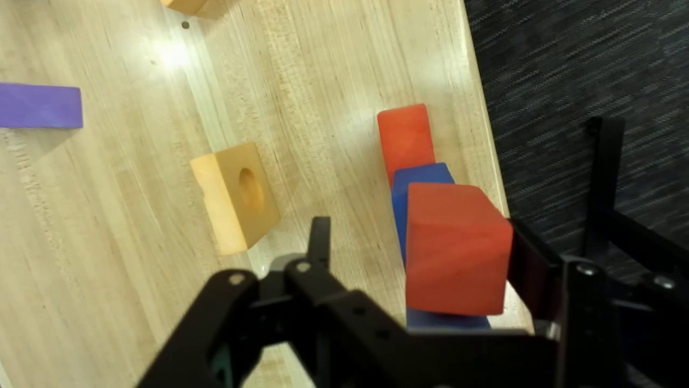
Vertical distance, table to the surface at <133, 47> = 0.0 cm
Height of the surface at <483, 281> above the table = 19.0 cm
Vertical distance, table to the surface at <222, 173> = 7.6 cm
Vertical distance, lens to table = 33.2 cm
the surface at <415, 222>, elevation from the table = 18.4 cm
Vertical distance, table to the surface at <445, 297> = 19.1 cm
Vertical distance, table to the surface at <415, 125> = 3.9 cm
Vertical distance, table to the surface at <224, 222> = 7.8 cm
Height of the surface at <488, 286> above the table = 19.0 cm
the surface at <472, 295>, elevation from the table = 19.1 cm
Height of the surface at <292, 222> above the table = 0.0 cm
